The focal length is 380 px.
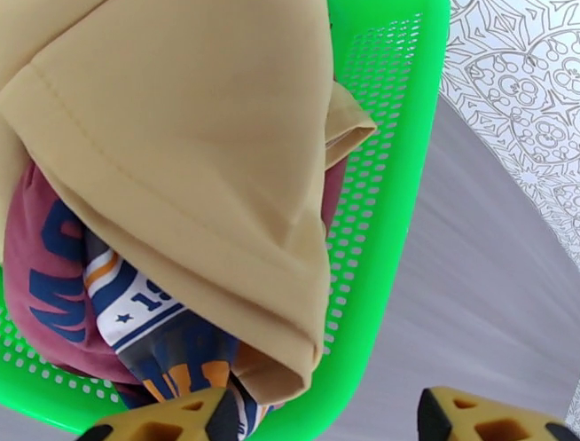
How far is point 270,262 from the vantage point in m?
0.105

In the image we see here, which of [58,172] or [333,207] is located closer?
[58,172]

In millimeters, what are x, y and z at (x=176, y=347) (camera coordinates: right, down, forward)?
(-36, 39, 108)

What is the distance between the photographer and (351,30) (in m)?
0.292

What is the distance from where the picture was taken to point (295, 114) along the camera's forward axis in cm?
10.6

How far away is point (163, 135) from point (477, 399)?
106 mm

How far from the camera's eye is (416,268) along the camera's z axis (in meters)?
0.343

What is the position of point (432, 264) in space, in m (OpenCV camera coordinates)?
(0.143, 0.044, 0.354)

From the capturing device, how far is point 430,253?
353mm

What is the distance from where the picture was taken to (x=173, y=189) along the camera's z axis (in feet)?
0.316

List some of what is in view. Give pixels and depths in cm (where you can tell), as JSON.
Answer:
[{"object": "green mesh basket", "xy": [384, 146]}, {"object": "tan cloth", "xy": [171, 129], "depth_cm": 9.7}]

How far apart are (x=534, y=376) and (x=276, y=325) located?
62.4 centimetres

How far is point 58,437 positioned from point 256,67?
0.879ft

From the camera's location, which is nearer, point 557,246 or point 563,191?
point 563,191

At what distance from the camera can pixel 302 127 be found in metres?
0.108

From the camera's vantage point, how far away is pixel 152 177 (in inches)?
3.72

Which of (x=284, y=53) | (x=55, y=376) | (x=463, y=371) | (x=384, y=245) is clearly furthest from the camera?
(x=463, y=371)

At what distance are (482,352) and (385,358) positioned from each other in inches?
7.02
